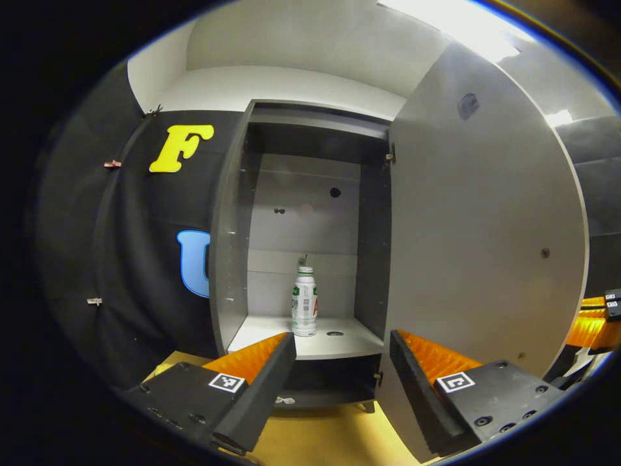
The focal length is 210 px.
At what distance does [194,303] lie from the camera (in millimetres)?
742

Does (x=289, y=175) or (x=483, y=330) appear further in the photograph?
(x=289, y=175)

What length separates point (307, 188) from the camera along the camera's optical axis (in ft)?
2.270

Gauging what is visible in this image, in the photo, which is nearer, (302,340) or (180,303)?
(302,340)

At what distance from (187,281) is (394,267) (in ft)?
2.618

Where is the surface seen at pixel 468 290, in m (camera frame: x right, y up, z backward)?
(0.187, -0.079, -0.187)

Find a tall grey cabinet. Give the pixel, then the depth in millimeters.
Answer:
(228, 259), 428 millimeters

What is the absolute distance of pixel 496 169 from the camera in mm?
149

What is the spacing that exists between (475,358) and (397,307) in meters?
0.215

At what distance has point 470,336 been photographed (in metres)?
0.161

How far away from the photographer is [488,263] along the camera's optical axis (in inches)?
6.39

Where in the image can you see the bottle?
(304, 302)

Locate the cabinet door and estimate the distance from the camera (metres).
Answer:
[479,246], 0.178 metres

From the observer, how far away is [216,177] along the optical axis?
2.707ft

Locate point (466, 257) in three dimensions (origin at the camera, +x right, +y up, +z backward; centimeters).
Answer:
(18.9, -3.5, -19.9)

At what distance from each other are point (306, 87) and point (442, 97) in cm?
139.3

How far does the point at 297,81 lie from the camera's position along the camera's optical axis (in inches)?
46.19

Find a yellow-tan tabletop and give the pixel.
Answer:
(330, 440)

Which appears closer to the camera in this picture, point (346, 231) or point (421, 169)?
point (421, 169)

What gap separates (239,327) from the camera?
18.54 inches

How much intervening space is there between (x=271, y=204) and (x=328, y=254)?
0.864 feet
